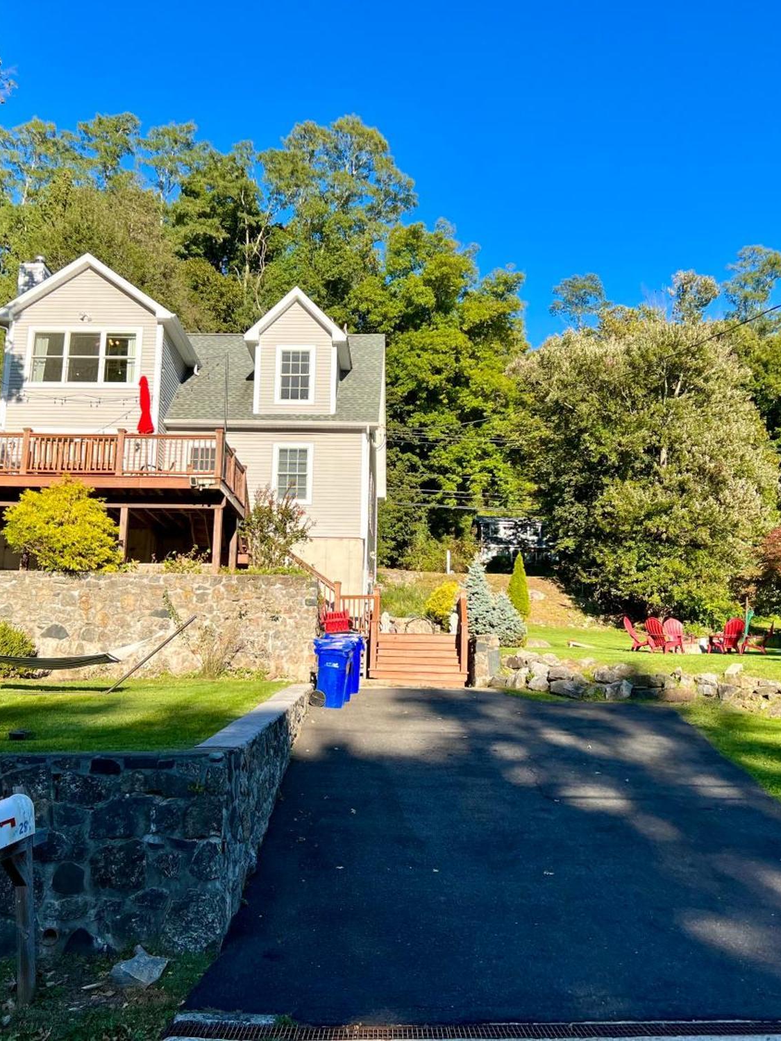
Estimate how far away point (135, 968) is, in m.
5.188
